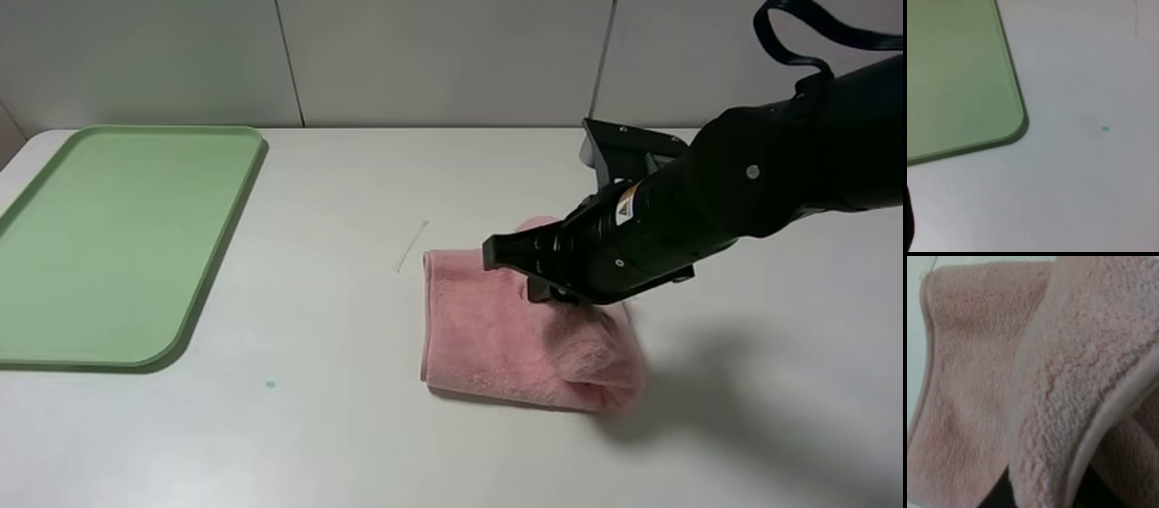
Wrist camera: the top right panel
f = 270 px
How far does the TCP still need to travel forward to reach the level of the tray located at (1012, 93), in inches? Approx. 10.5 in.
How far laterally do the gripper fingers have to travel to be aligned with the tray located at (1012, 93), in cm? Left by 2.9 cm.
